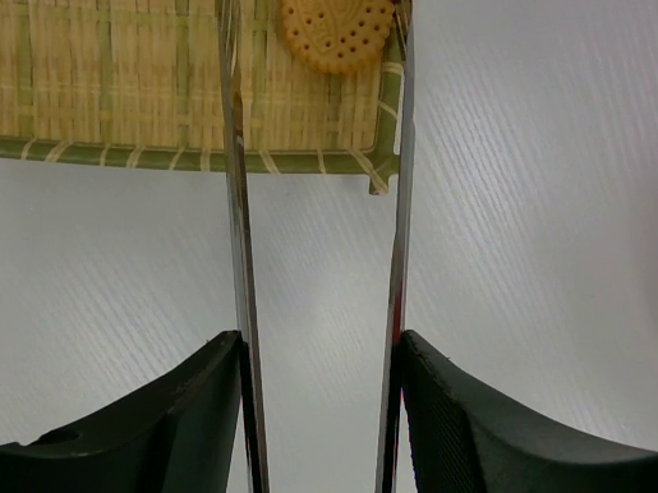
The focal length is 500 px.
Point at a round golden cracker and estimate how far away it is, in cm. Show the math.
Location: (337, 13)
Edges: (283, 22), (390, 22)
Size in pixels = 390 - 283 = 107 px
Physical size: about 4.5 cm
Depth = focal length * physical size / size in pixels = 500 * 4.5 / 107 = 21.0 cm
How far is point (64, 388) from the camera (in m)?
0.266
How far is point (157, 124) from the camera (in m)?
0.226
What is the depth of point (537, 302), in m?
0.262
